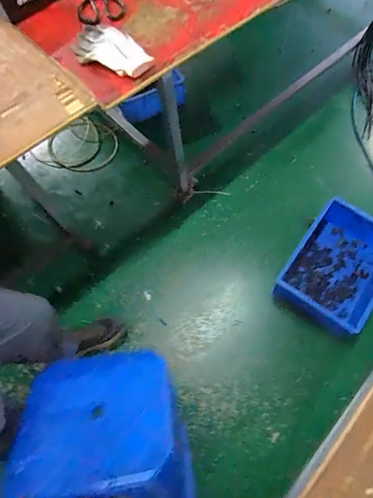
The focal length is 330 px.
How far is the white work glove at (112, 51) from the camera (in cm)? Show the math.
Edges: (75, 39), (153, 63)
Actual span ≈ 20.4 cm
Span in the image = √((153 - 75)² + (63 - 39)²) = 82 px
Depth = focal length × actual span / span in the image = 330 × 20.4 / 82 = 82.1 cm
